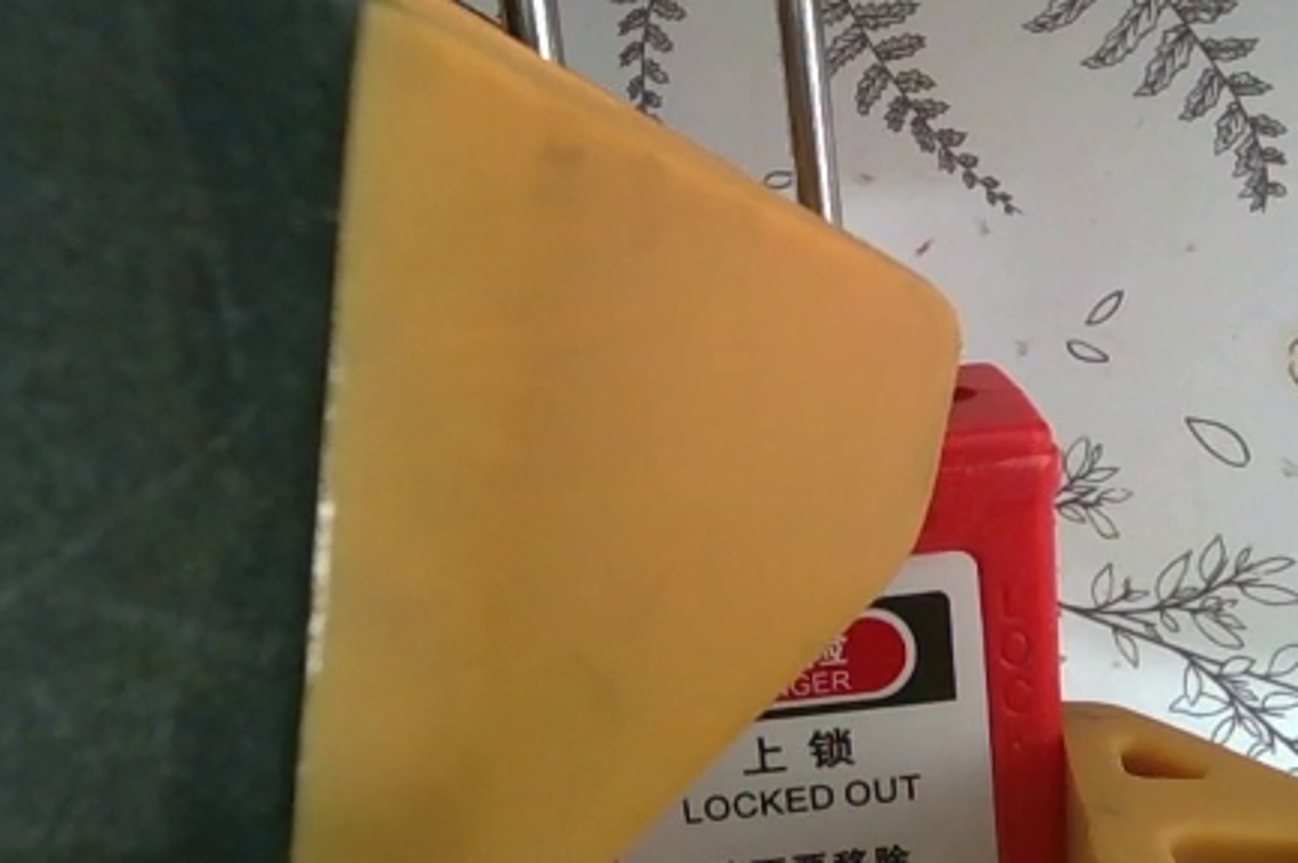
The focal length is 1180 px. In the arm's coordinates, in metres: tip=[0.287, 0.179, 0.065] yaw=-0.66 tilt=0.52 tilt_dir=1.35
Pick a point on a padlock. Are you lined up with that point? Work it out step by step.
Padlock: at (813, 828)
Spot straight below the gripper: (807, 775)
Gap right in the picture ≈ 0.005 m
Gap up in the picture ≈ 0.003 m
Picture right, in the arm's axes = (cos(yaw), sin(yaw)) = (cos(-0.66), sin(-0.66)) = (0.790, -0.613)
Picture up, in the arm's axes = (-sin(yaw), cos(yaw)) = (0.613, 0.790)
Move = gap right × picture right + gap up × picture up = 0.005 × (0.790, -0.613) + 0.003 × (0.613, 0.790) = (0.006, -0.001) m
New position = tip + move = (0.287, 0.179) + (0.006, -0.001) = (0.293, 0.178) m
Distance to move = √(0.006² + (-0.001)²) = 0.006 m
Lined up (within 0.02 m)? 0.006 < 0.02, so yes
